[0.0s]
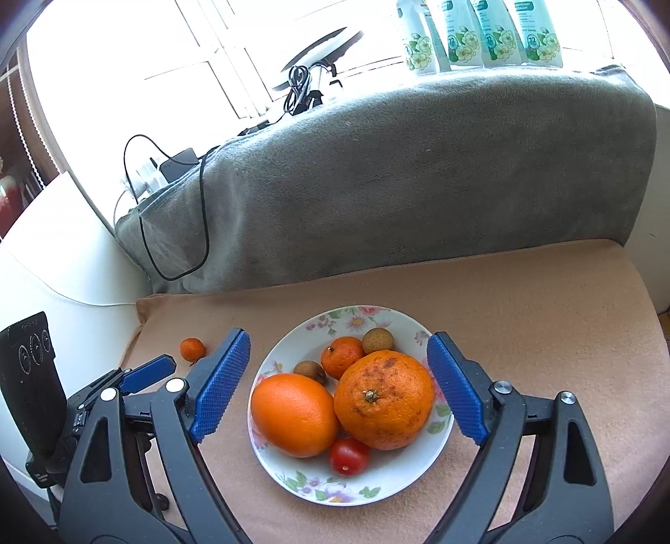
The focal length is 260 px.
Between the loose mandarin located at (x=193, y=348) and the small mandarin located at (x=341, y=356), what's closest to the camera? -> the small mandarin
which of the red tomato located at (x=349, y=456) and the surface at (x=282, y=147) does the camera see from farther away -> the surface at (x=282, y=147)
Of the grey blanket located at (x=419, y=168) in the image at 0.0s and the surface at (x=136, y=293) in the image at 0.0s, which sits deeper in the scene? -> the surface at (x=136, y=293) in the image at 0.0s
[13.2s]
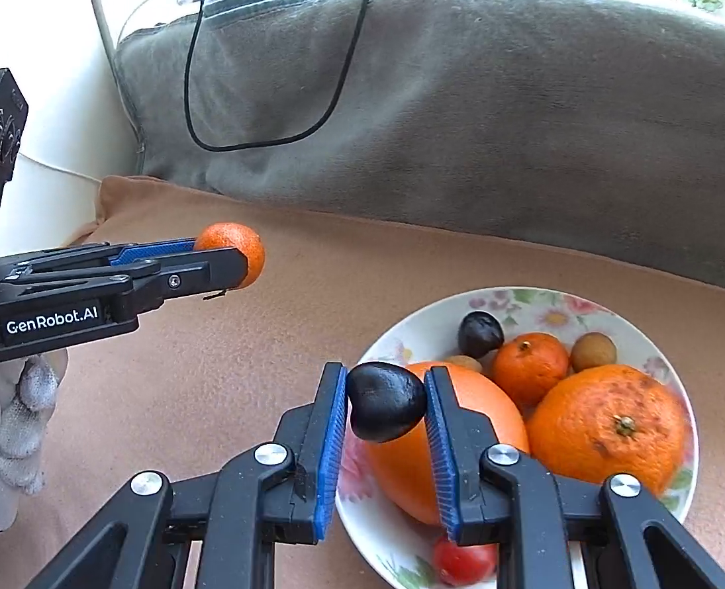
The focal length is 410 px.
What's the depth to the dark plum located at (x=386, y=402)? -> 0.105 m
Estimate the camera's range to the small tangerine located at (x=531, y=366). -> 0.183 m
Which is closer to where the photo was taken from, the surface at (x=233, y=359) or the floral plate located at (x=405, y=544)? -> the floral plate located at (x=405, y=544)
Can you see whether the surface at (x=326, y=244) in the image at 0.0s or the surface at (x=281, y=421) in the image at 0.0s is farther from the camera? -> the surface at (x=326, y=244) in the image at 0.0s
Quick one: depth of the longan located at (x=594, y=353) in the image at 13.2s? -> 0.179 m
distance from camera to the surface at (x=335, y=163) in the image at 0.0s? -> 0.199 m
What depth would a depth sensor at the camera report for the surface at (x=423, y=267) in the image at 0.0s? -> 0.268 m
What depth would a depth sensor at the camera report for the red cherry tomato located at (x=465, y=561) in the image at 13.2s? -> 0.126 m
